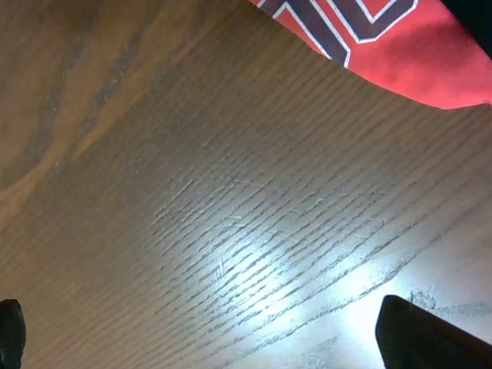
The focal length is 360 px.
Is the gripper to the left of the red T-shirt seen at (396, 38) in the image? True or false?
true

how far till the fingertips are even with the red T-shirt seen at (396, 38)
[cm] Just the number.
9.8

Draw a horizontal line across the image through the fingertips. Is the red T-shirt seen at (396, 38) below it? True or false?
false

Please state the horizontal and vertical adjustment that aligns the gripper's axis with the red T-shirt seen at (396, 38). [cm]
right by 8.6 / up by 6.9

